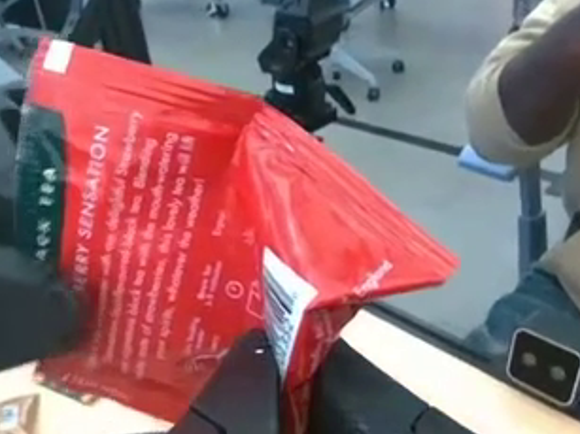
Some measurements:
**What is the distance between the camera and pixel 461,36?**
3496mm

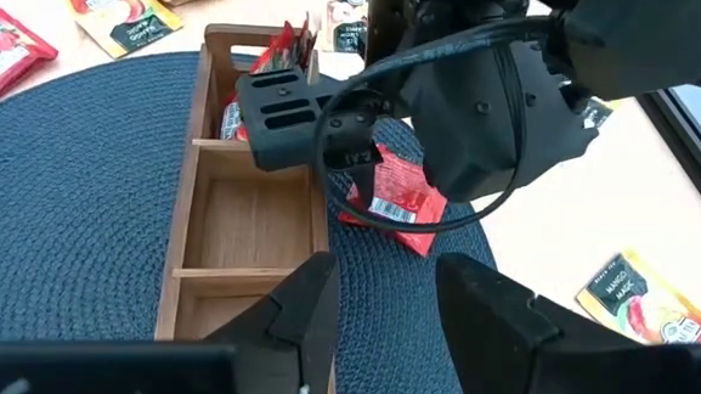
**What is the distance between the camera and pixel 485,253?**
267mm

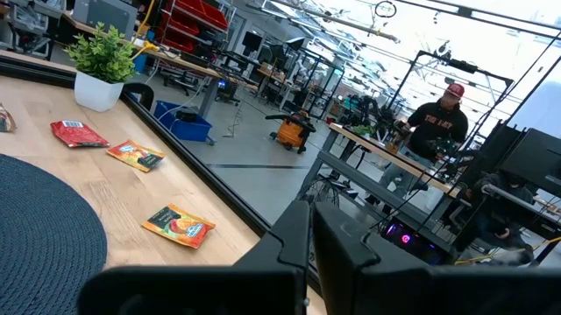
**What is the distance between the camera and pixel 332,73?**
4363mm

